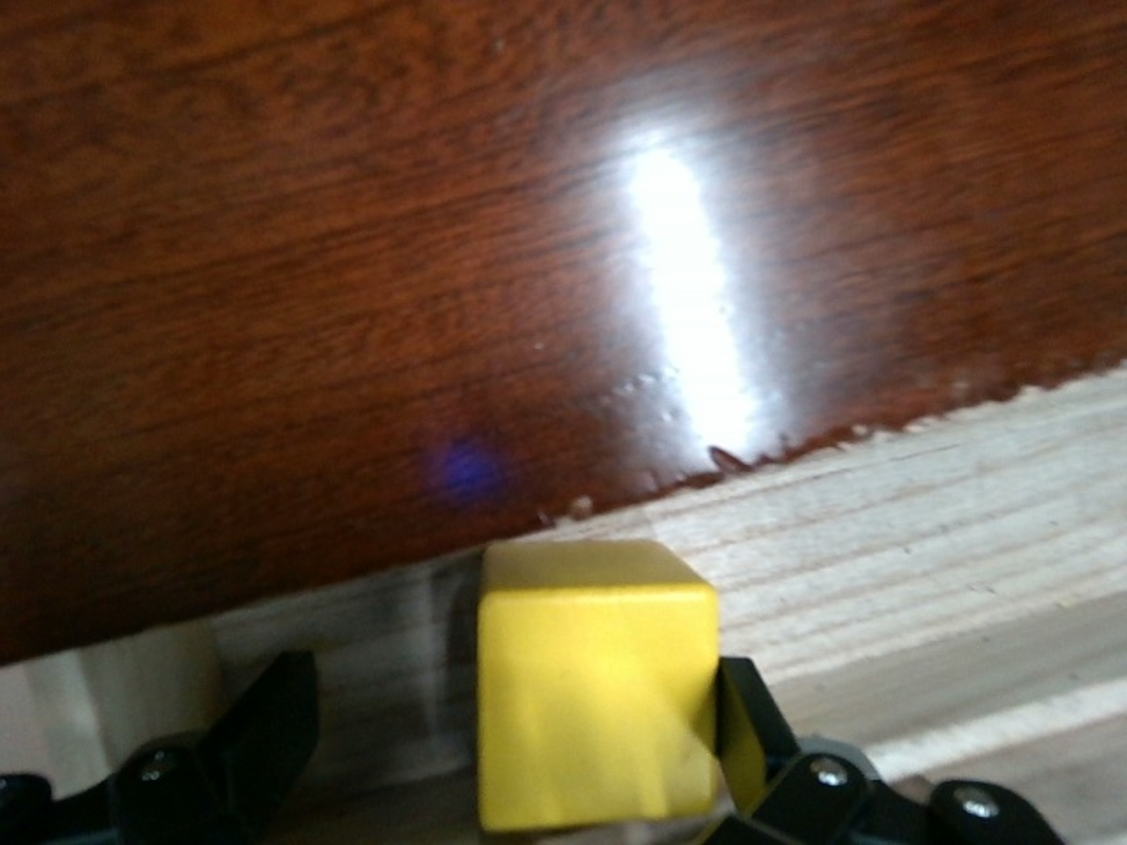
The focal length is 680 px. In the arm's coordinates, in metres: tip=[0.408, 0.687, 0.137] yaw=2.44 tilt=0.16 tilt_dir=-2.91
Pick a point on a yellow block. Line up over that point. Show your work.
Yellow block: at (596, 632)
Where the gripper would land: (523, 673)
Gap right in the image ≈ 0.014 m
Gap up in the image ≈ 0.017 m
Image right, in the arm's axes = (cos(yaw), sin(yaw)) = (cos(2.44), sin(2.44)) = (-0.764, 0.645)
Image up, in the arm's axes = (-sin(yaw), cos(yaw)) = (-0.645, -0.764)
Move = gap right * image right + gap up * image up = 0.014 * (-0.764, 0.645) + 0.017 * (-0.645, -0.764) = (-0.022, -0.004) m
Target = tip + move = (0.408, 0.687) + (-0.022, -0.004) = (0.386, 0.683) m
Length of the move = sqrt((-0.022)^2 + (-0.004)^2) = 0.022 m
Lined up before moving (within 0.02 m)? 0.022 >= 0.02, so no
